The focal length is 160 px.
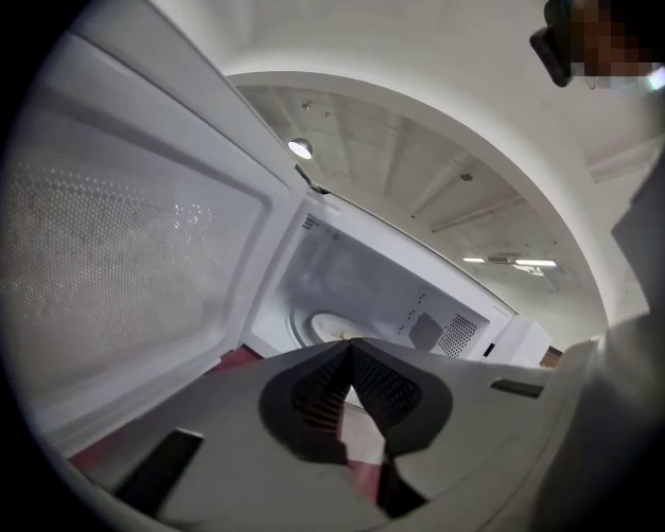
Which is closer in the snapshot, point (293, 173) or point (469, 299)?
point (293, 173)

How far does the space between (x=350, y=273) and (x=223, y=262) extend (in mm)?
341

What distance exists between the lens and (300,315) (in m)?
0.300

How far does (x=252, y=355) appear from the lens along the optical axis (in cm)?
20.7

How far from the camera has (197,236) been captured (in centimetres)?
8.5

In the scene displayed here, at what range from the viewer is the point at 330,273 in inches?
17.20

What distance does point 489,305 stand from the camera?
154 millimetres

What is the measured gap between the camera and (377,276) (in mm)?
417

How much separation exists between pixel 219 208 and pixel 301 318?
0.247 m

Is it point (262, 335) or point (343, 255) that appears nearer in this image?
point (262, 335)

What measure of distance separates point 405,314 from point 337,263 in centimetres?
23.7

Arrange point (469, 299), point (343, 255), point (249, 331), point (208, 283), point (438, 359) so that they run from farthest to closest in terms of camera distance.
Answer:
point (343, 255), point (249, 331), point (469, 299), point (208, 283), point (438, 359)

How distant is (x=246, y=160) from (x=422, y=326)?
1.270 ft

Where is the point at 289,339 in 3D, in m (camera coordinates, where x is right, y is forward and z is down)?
(-0.066, 0.225, 0.110)

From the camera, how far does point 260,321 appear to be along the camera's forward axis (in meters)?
0.223

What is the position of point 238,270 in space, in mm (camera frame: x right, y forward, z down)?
(-89, 141, 5)

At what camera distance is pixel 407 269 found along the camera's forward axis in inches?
6.58

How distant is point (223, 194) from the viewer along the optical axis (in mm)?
83

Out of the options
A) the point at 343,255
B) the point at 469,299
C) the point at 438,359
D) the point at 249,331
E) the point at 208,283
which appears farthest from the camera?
the point at 343,255

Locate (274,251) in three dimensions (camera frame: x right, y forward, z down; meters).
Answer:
(-0.066, 0.175, -0.016)

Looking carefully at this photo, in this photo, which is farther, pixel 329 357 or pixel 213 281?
pixel 213 281

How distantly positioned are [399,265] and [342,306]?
29.9 centimetres

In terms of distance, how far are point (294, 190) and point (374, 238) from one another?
97mm
